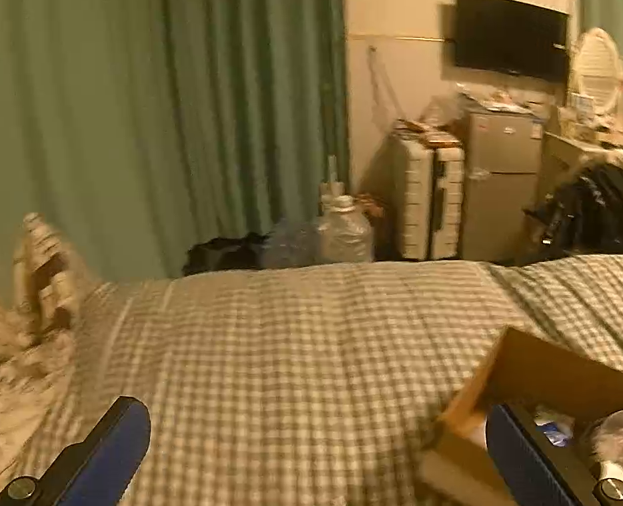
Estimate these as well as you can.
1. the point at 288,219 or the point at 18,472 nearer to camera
point at 18,472
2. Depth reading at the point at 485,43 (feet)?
6.1
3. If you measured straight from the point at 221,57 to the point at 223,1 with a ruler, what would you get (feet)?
1.1
